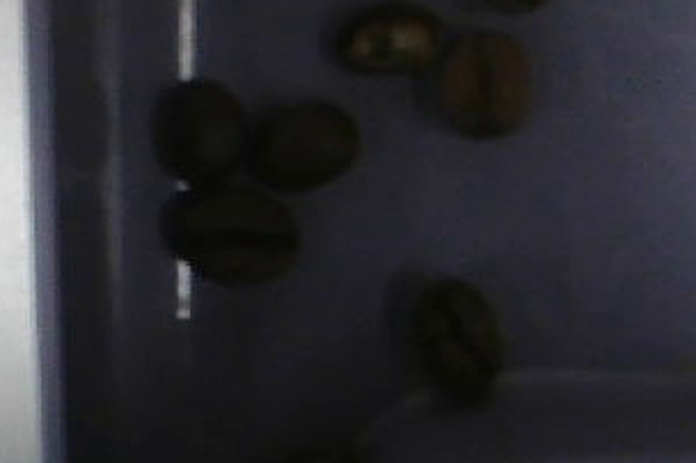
Test: the coffee beans width greater than 0.89 inches?
A) Yes
B) No
B
